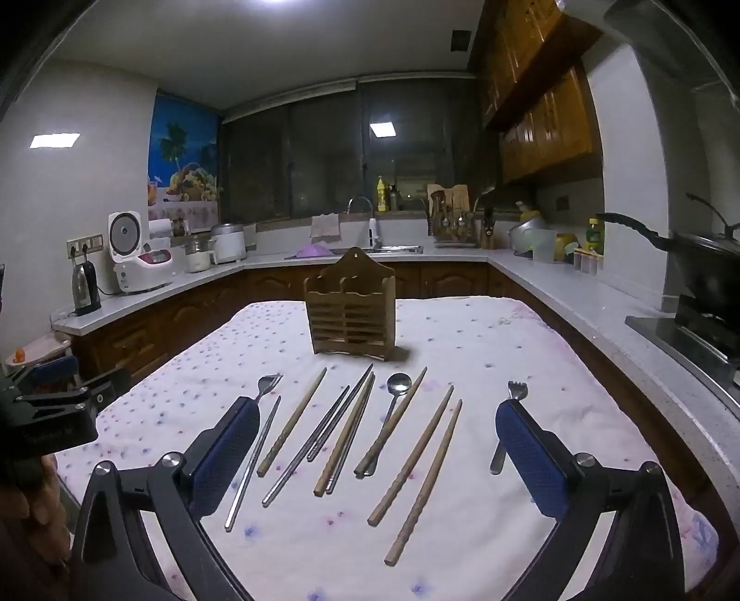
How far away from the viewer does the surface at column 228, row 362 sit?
The depth is 485 mm.

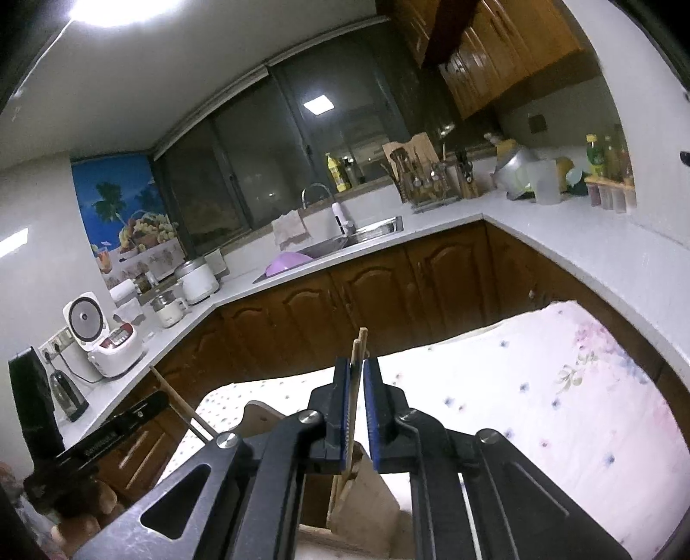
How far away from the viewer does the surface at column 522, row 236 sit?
The depth is 615 mm.

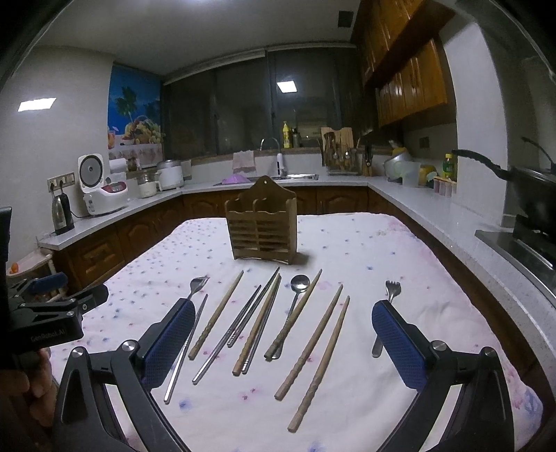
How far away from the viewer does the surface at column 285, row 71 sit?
The depth is 1746 mm.

